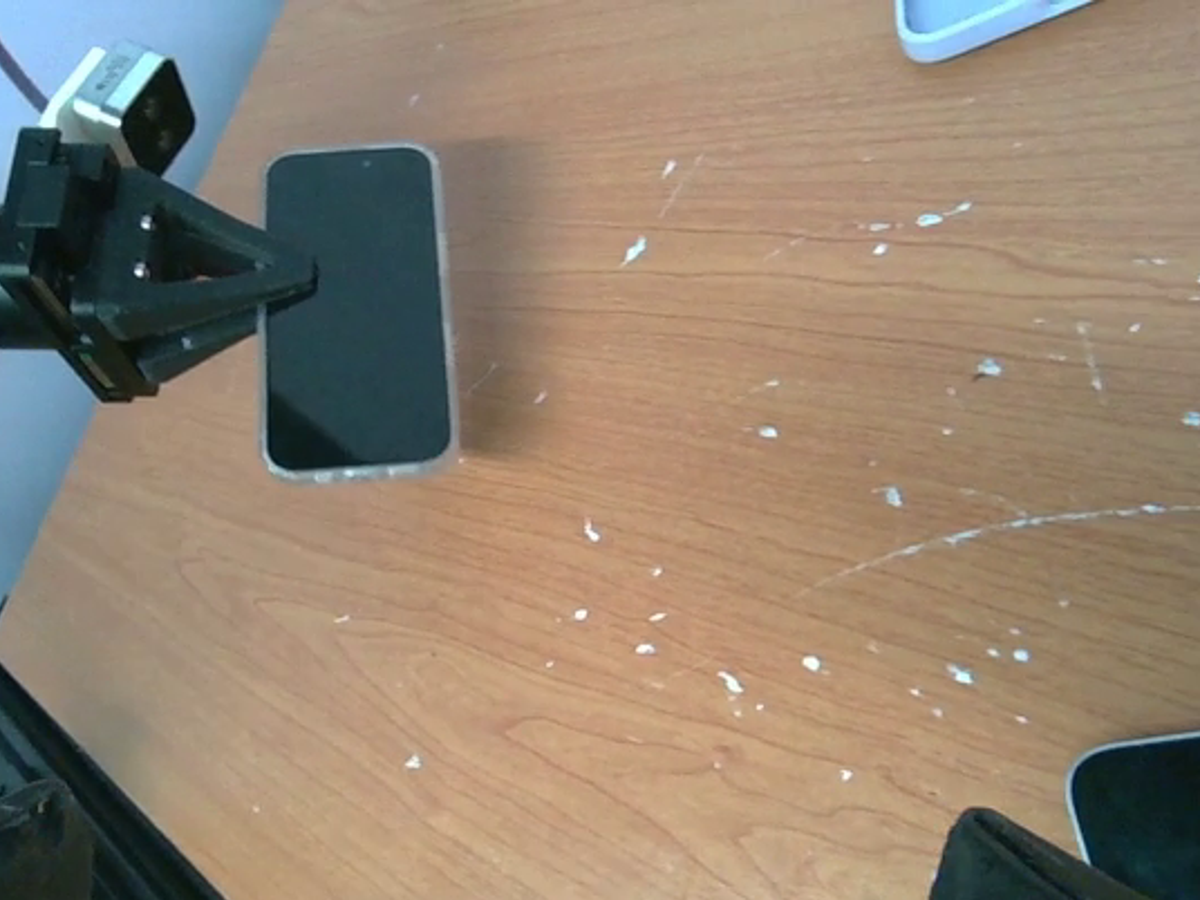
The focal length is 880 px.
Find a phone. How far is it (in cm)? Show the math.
Pixel: (357, 363)
Edge pixels: (262, 314), (446, 310)
Size in the image = √((446 - 262)² + (314 - 310)²) = 184 px
Physical size ≈ 7.2 cm
Depth = focal length · physical size / size in the image = 880 · 7.2 / 184 = 34.4 cm
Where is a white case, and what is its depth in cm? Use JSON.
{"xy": [948, 39], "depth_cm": 28.7}
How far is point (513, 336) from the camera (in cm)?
38.6
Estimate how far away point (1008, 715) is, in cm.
22.6
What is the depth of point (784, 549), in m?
0.279
